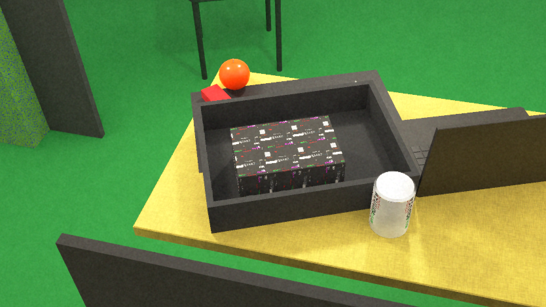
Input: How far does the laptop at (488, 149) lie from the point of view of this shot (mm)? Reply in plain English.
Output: The camera is separated from the laptop at (488, 149) by 1032mm.
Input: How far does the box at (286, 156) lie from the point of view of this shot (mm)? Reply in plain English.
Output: The camera is separated from the box at (286, 156) by 1097mm.
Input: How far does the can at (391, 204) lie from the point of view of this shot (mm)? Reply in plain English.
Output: The camera is separated from the can at (391, 204) by 990mm.
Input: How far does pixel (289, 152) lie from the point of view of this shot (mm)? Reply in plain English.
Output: The camera is separated from pixel (289, 152) by 1105mm.
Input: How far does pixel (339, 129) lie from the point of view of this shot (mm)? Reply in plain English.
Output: The camera is separated from pixel (339, 129) by 1272mm.
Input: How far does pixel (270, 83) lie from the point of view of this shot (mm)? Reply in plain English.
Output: The camera is separated from pixel (270, 83) by 1404mm.
